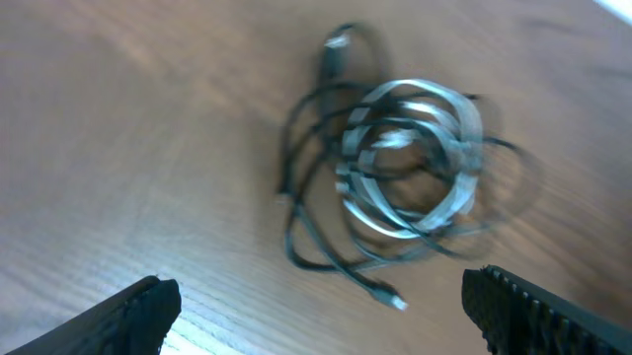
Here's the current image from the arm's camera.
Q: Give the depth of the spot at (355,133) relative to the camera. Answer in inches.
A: 11.4 in
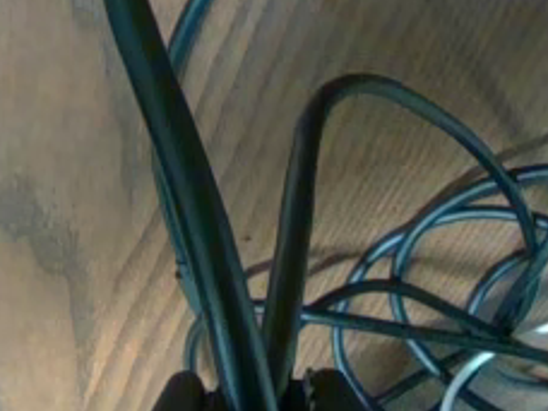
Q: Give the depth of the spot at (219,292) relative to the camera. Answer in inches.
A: 3.4 in
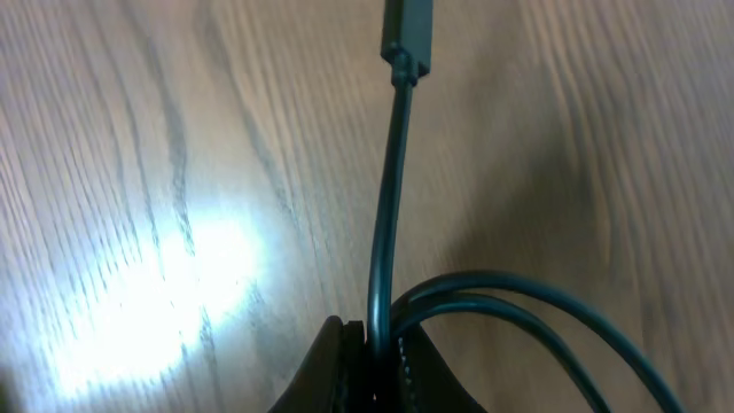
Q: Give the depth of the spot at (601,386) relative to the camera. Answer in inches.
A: 9.3 in
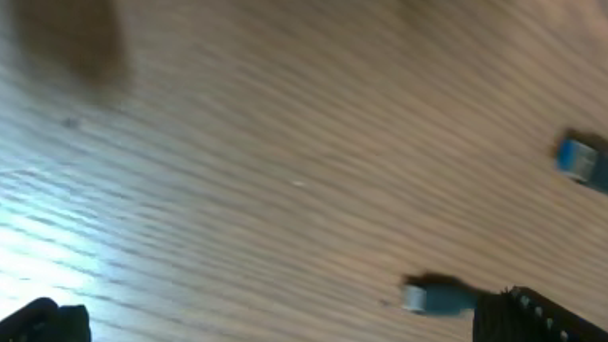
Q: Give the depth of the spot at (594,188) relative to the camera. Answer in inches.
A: 8.5 in
